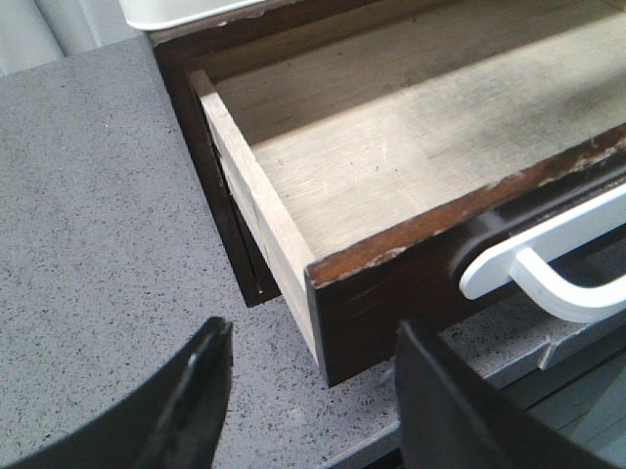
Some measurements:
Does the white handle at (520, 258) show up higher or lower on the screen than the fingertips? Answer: Higher
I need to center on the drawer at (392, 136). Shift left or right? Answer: Right
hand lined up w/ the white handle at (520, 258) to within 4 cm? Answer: No
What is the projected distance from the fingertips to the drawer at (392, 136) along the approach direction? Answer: ~7.4 in
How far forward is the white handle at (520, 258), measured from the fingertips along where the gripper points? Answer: ~2.2 in
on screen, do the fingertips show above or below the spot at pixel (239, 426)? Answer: Above
